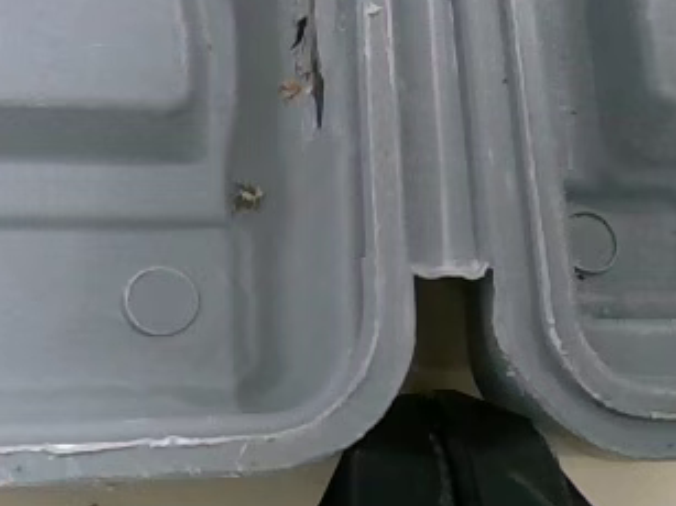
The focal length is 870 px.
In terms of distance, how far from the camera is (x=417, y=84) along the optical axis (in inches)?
3.28

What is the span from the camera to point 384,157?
81 millimetres

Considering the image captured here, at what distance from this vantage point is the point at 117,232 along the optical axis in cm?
9.7

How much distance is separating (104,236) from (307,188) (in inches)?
0.96

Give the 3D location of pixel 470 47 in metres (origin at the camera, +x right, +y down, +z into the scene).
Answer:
(0.013, -0.019, 0.085)

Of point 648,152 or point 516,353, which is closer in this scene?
point 516,353

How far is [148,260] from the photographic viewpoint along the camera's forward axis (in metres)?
0.097

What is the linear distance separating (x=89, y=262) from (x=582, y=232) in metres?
0.057

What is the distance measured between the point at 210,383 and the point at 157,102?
33 millimetres

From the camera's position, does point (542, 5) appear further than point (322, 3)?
Yes

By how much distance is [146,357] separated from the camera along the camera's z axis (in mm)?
93

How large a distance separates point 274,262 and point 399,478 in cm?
3.1

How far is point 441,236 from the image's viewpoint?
7.9 cm

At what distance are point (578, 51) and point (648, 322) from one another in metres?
0.037

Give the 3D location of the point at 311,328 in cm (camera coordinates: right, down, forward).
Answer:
(-0.2, 0.7, 8.3)

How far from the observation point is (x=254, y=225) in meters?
0.098

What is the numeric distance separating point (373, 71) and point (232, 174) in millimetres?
25

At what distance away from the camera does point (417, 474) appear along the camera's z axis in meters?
0.072

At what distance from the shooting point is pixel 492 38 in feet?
0.282

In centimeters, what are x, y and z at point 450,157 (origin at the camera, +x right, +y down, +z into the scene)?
(1.0, -0.9, 8.2)
